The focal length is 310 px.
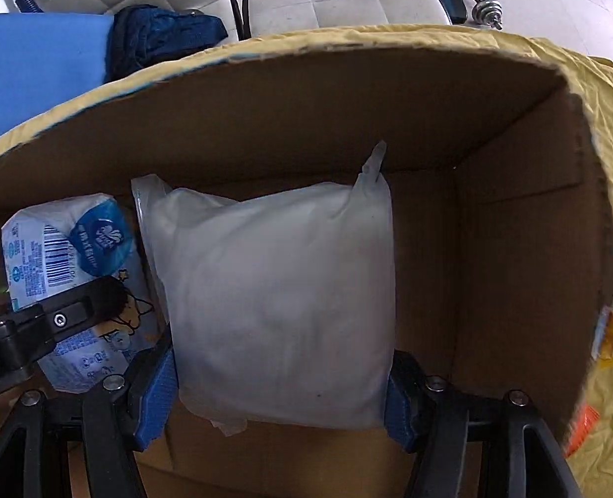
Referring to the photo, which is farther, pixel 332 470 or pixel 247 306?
pixel 332 470

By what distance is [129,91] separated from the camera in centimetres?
6.1

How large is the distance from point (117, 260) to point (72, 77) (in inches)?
22.39

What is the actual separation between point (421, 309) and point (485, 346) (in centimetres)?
4.6

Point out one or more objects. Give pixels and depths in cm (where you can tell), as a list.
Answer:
- white plastic-wrapped soft pack (280,302): 8.8 cm
- open cardboard box (523,223): 8.6 cm
- blue mat (12,85)
- tissue pack (67,243): 9.9 cm

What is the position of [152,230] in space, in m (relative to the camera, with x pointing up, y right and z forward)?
(0.007, -0.060, 0.108)

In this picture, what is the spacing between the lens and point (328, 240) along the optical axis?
0.086 m

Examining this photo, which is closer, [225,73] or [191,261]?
[225,73]

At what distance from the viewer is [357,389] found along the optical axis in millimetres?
85

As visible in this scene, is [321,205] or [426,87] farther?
[321,205]

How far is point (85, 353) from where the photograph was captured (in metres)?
0.099

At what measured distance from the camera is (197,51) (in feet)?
1.584

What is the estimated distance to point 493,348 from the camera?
109mm

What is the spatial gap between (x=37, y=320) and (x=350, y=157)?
0.132m

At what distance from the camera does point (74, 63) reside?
38.1cm

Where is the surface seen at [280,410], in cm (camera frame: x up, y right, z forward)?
(-5.4, -0.8, 9.2)

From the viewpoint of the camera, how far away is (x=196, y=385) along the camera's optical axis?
0.098 metres

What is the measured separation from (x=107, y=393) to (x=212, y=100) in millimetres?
83
